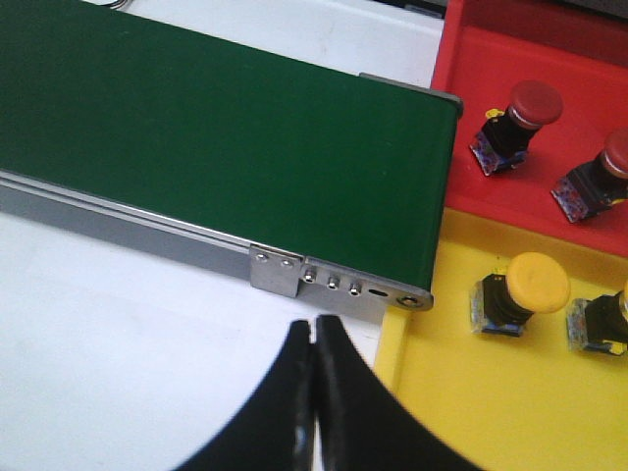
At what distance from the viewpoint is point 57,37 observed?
34.3cm

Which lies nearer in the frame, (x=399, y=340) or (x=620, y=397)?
(x=399, y=340)

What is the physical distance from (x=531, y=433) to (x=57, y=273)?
335 millimetres

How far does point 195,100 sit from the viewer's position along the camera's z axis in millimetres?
330

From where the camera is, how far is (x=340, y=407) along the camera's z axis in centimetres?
7.6

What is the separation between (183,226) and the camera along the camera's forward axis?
0.949 feet

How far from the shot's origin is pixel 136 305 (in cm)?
33.4

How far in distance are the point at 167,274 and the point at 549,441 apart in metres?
0.278

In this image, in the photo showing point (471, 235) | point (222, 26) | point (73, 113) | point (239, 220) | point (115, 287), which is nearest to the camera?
point (239, 220)

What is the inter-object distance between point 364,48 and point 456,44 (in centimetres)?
8.4

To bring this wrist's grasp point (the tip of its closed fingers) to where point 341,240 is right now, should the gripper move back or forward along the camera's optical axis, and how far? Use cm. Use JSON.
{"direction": "forward", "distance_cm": 17.6}

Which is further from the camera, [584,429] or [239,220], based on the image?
[584,429]

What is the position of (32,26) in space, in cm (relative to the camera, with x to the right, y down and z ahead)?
(-19.8, -14.1, 34.7)

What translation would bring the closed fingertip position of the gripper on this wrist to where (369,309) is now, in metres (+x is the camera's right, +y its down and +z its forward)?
(0.039, 0.028, 0.225)

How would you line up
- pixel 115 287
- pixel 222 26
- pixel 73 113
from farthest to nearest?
pixel 222 26
pixel 115 287
pixel 73 113

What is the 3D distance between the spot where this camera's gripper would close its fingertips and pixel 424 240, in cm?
19.4

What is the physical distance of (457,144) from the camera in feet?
1.368

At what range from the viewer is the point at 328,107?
0.338 meters

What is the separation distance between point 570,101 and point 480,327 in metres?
0.254

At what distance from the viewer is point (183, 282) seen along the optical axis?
0.345 meters

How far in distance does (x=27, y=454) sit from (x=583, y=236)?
0.390 m

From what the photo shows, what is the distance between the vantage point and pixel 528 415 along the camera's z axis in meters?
0.320

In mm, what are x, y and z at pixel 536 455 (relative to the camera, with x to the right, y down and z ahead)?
(143, 147, 309)

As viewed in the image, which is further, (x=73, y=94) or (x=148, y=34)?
(x=148, y=34)

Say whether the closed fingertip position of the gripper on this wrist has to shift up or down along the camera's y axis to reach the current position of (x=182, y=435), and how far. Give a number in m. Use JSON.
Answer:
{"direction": "down", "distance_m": 0.098}

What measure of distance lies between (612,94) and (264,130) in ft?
1.145

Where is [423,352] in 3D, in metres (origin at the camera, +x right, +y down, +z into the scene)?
(0.077, 0.088, 0.333)
